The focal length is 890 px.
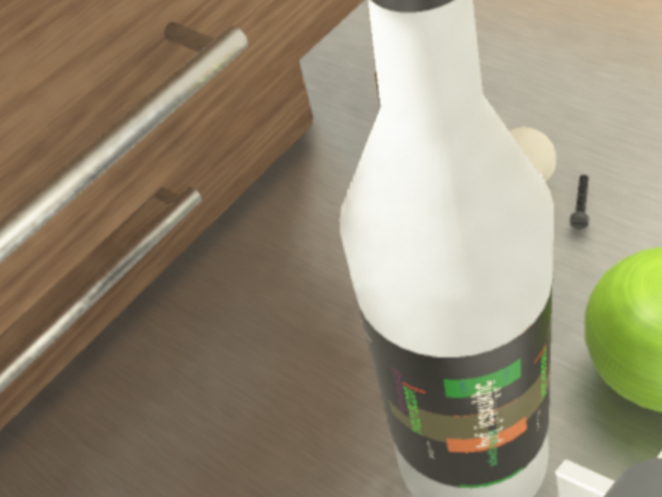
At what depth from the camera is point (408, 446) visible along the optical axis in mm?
400

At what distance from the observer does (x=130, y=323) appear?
21.65 inches

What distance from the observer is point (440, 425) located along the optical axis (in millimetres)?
364

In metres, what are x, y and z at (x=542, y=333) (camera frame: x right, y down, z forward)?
(0.080, 0.032, 0.340)

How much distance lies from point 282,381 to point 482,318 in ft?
0.725

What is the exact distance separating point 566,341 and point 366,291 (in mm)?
212

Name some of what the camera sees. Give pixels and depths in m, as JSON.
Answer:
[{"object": "bottle", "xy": [447, 232], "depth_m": 0.283}, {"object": "bolt", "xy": [581, 204], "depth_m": 0.538}]

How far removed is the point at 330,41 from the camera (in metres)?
0.694

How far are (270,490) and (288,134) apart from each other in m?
0.246

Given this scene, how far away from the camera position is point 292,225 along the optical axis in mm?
578

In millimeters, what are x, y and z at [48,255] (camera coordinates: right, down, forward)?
(-117, 3, 367)

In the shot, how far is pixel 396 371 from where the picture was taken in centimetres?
34.7

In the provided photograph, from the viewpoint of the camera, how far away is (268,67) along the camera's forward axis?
1.404 feet

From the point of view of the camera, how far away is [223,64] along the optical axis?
350 mm
